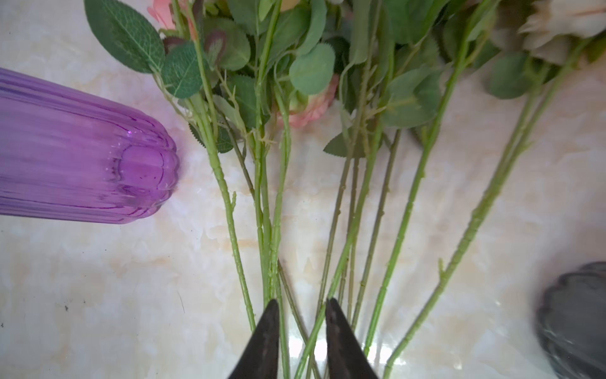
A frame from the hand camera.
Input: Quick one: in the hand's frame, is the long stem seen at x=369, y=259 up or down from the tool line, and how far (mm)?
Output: 50 mm down
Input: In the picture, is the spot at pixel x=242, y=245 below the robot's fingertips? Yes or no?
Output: no
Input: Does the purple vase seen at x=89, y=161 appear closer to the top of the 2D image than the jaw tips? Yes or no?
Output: yes
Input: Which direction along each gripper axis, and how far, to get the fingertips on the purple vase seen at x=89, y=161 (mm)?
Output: 145 mm to the left; 39 mm up; 79 mm forward
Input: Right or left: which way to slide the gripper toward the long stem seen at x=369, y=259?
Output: right
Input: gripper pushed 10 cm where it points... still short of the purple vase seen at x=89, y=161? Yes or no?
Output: no
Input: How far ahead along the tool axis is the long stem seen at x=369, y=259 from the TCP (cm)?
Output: 8.1 cm
